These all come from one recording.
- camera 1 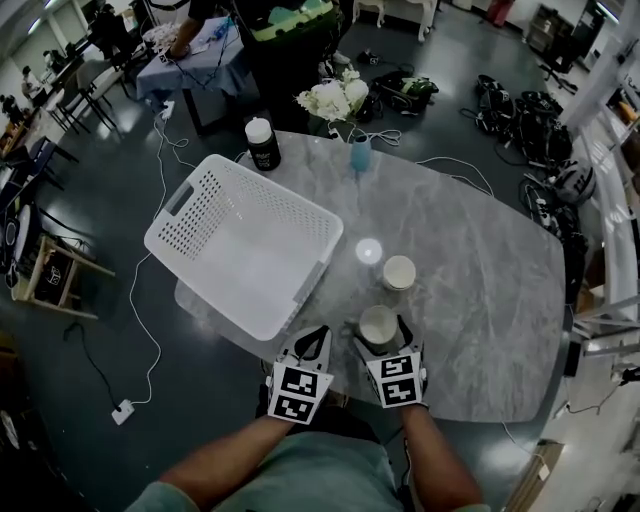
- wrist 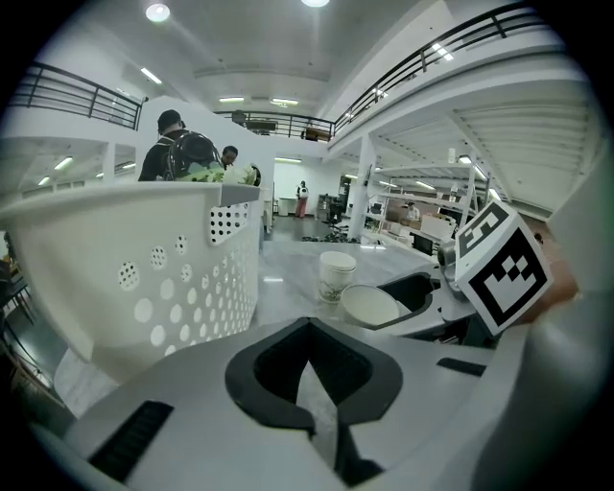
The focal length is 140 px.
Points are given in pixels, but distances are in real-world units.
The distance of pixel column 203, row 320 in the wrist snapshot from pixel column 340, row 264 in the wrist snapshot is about 23 cm.
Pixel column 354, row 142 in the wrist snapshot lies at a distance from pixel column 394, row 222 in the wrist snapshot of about 226 cm.
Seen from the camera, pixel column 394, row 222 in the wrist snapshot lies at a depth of 196 cm.
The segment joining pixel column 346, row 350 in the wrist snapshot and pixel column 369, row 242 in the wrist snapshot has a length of 277 cm.
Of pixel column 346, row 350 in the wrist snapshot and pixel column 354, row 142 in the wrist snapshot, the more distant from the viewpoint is pixel column 354, row 142 in the wrist snapshot.
